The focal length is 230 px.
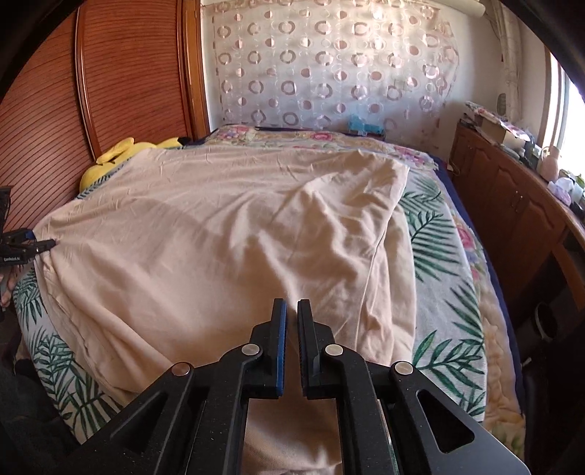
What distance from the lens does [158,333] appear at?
0.11 m

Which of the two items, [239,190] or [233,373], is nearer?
[233,373]

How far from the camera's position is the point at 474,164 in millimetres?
1139

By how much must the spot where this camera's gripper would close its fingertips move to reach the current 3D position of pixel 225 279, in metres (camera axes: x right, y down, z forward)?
(-0.045, -0.015, 0.017)

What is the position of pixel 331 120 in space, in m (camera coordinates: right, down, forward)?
(0.352, -1.105, 1.712)

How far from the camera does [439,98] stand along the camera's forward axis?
4.020 feet

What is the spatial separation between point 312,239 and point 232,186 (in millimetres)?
125

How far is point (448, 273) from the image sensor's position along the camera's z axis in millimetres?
156

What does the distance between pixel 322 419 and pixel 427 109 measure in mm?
2066

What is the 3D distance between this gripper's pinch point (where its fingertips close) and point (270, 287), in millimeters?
19

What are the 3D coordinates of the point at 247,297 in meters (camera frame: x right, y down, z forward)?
(-0.027, 0.030, 0.135)

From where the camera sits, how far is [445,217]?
210mm

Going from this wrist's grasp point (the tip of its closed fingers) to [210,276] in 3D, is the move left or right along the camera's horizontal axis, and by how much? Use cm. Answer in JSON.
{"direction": "left", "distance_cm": 5.7}

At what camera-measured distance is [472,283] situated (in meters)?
0.14

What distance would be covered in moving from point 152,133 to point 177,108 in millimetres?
245

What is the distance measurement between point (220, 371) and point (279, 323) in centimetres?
3.7

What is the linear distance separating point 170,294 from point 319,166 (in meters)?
0.21

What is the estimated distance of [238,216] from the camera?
7.39 inches

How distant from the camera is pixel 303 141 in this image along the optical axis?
3.870 feet

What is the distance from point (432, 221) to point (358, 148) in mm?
1069

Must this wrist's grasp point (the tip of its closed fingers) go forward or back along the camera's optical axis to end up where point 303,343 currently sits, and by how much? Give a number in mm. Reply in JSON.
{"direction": "back", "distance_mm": 45}

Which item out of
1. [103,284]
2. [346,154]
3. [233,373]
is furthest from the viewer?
[346,154]

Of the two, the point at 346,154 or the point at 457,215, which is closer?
the point at 346,154

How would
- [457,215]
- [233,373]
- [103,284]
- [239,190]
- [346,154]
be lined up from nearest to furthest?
[233,373] → [103,284] → [239,190] → [346,154] → [457,215]

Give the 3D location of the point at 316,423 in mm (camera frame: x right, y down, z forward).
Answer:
(12, 85, 85)

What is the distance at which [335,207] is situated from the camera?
185 mm

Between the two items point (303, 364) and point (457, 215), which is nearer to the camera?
point (303, 364)
